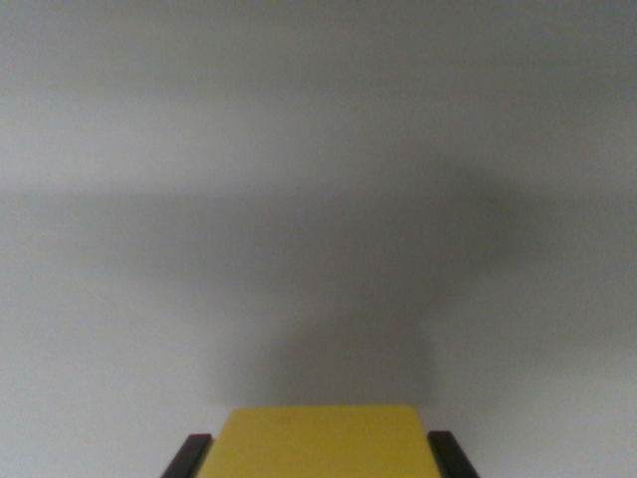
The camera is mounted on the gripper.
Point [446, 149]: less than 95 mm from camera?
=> No
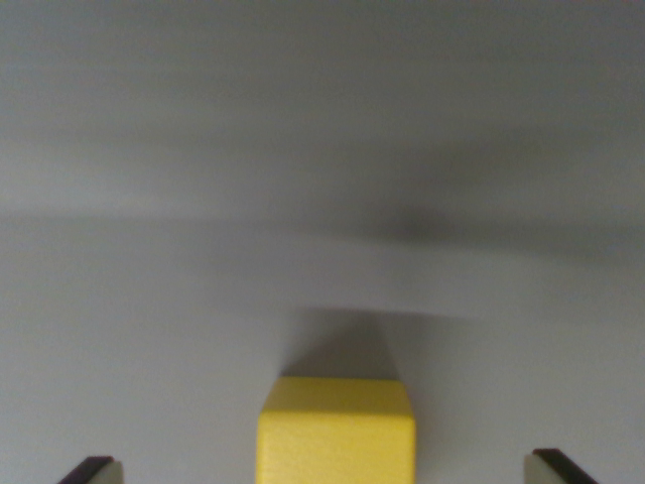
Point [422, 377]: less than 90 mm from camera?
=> No
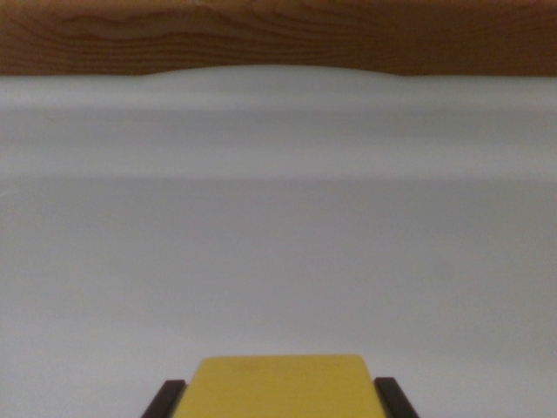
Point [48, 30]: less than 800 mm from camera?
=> Yes
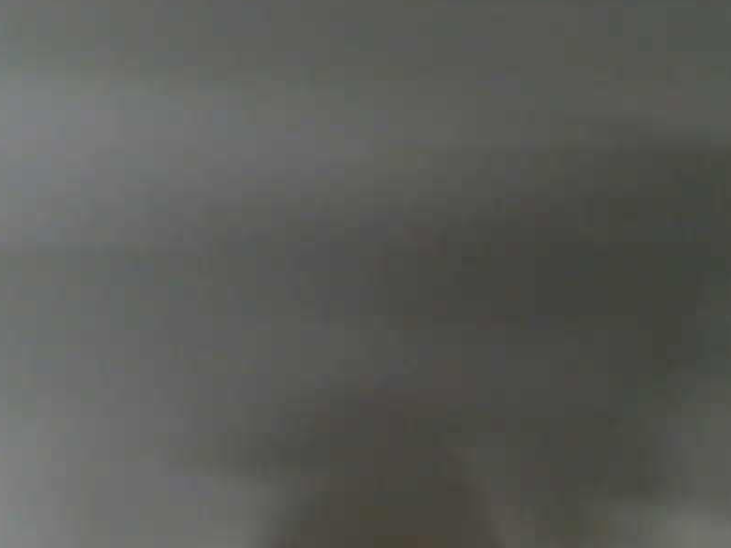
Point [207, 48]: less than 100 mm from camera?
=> No
